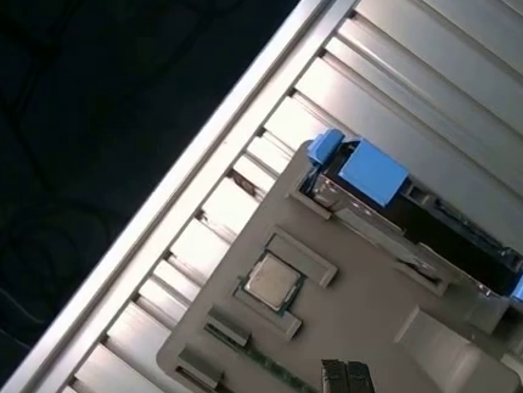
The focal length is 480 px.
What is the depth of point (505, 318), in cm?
35.7
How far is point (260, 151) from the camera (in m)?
0.375
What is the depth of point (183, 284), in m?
0.368
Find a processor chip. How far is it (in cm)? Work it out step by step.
Location: (271, 282)
Edge pixels: (252, 268), (292, 295)
Span in the image = sqrt((292 - 252)^2 + (295 - 268)^2) = 48 px
Physical span ≈ 3.5 cm
Distance from the camera = focal length * physical span / span in the image = 480 * 3.5 / 48 = 35.0 cm
